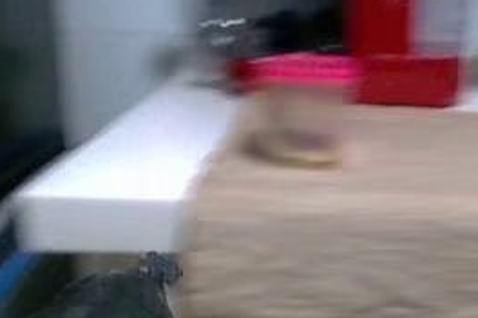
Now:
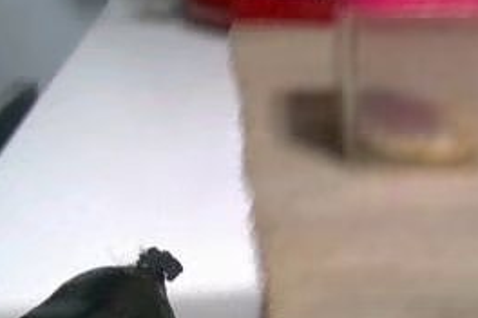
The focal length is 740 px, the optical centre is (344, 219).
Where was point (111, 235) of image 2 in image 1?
[124, 178]
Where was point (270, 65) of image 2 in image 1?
[255, 116]
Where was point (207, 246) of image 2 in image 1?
[168, 185]
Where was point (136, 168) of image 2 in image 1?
[149, 156]
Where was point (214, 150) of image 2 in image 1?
[195, 152]
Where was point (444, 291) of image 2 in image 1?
[272, 209]
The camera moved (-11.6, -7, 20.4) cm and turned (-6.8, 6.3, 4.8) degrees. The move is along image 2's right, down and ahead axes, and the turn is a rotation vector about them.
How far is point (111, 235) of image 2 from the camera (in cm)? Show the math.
Same point in image 1: (124, 178)
Lens distortion: small
Corrected for the turn = (124, 178) rotated by (6.8, -6.3, -4.8) degrees = (22, 109)
Parallax in y = 109 - 235 = -126 px
Pixels from centre = 109 - 219 = -110 px
Depth = (focal length × move down - pixels from centre × move ahead) / parallax = (740 × (-7) - (-110) × 20.4) / (-126) = (-5180 - (-2244)) / (-126) = -2936 / (-126) = 23.3 cm
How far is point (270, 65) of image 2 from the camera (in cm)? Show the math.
Same point in image 1: (255, 116)
Lens distortion: small
Corrected for the turn = (255, 116) rotated by (6.8, -6.3, -4.8) degrees = (155, 33)
Parallax in x = 155 - 270 = -115 px
Pixels from centre = 155 - 344 = -189 px
Depth = (focal length × move right - pixels from centre × move ahead) / parallax = (740 × (-11.6) - (-189) × 20.4) / (-115) = (-8584 - (-3855.6)) / (-115) = -4728.4 / (-115) = 41.1 cm
